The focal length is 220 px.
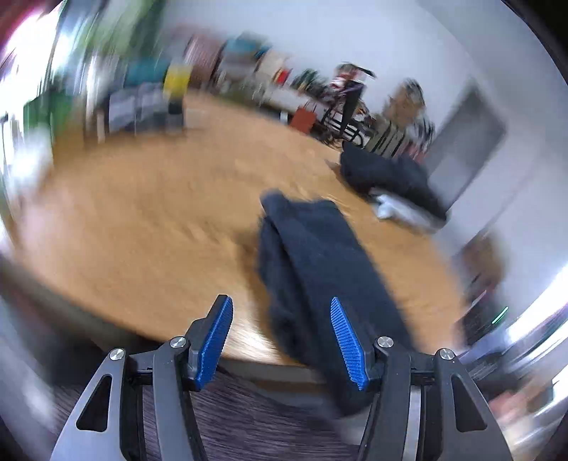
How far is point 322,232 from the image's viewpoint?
0.27 metres

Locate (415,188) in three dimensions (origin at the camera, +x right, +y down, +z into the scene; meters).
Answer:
(0.345, -0.141, 0.476)

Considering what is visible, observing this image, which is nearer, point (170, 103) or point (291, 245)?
point (291, 245)

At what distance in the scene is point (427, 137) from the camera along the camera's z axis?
2.15 m

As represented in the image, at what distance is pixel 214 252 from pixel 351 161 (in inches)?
16.92

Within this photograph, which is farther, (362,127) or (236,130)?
(362,127)

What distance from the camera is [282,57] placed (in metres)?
1.70

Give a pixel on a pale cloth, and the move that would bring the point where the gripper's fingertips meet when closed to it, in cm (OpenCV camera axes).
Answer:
(394, 209), offset (27.7, -11.8, 35.1)

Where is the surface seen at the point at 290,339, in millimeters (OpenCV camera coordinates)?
(8, 92, 196)

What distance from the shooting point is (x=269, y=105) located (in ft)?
6.91

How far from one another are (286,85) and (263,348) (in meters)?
2.55

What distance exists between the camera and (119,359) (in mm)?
60

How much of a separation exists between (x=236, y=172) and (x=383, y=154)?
2.81 meters

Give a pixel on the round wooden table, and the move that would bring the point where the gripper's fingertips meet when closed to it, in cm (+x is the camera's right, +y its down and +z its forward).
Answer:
[142,220], offset (-15.8, -6.1, 8.2)

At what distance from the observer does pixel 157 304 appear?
167mm

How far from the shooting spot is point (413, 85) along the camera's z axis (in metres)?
1.89

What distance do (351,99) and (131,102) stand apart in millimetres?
2047

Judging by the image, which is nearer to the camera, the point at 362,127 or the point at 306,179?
the point at 306,179

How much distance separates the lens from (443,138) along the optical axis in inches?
121.62

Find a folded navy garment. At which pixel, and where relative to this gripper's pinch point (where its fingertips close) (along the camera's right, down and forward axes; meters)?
(320, 262), offset (0.041, -0.014, 0.099)
